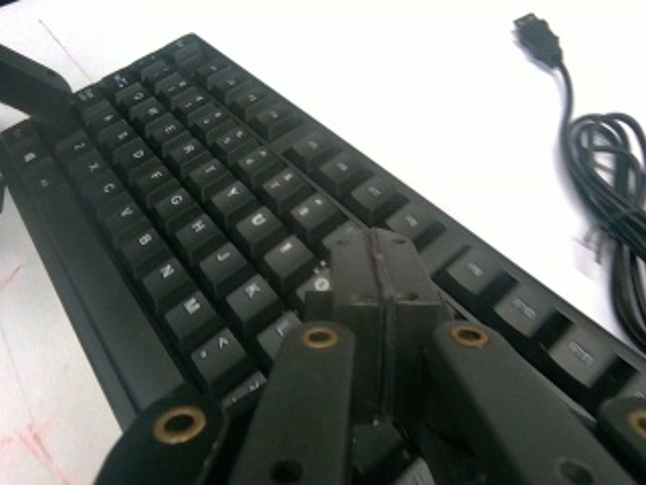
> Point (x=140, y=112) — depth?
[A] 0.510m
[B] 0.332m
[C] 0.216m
C
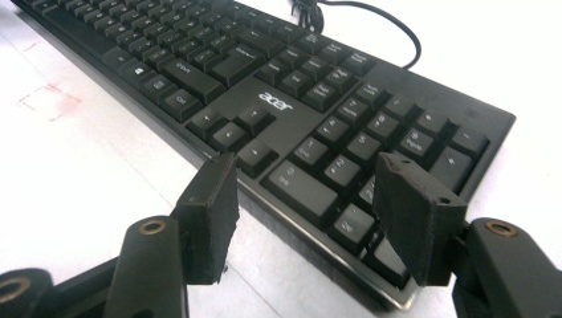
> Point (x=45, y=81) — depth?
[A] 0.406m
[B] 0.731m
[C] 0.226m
C
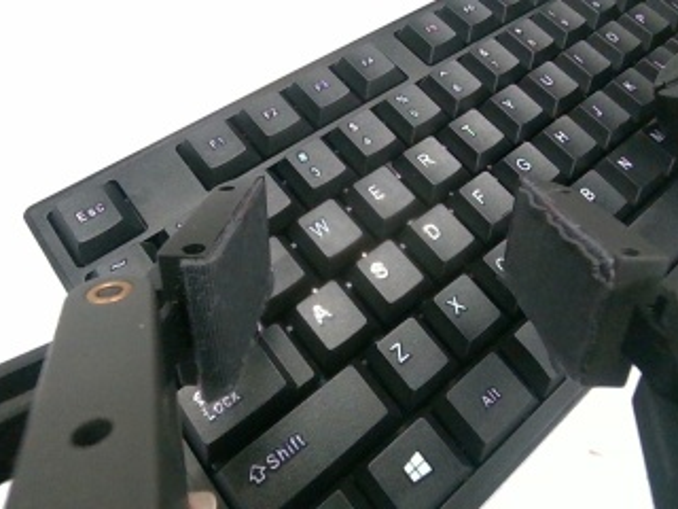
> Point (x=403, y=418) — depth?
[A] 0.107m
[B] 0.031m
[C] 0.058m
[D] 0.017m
A
